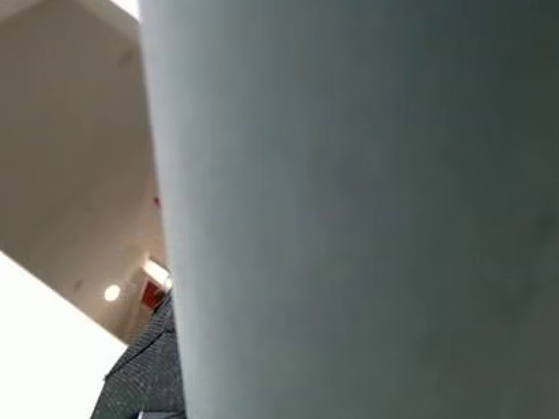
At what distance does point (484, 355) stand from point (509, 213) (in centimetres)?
1.3

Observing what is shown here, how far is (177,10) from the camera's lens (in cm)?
4.5

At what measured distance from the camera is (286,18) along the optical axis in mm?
39

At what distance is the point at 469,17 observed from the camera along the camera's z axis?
3.6cm

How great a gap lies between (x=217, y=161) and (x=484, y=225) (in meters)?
0.02

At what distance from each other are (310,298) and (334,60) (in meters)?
0.02

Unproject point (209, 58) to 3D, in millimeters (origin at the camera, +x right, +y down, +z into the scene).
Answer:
(-6, -12, 44)

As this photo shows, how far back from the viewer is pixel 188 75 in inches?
1.84

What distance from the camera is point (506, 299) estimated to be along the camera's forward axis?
0.04 metres

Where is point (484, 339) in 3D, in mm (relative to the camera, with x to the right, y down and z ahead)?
(17, 11, 47)

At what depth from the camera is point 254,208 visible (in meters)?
0.05

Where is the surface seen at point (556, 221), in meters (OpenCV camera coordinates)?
(0.021, 0.001, 0.042)

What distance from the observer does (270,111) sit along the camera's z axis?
0.139ft

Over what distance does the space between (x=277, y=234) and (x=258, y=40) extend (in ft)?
0.05

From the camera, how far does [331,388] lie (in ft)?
0.17

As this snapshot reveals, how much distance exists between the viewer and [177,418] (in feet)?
0.21

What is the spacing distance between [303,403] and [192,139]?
2.7 cm
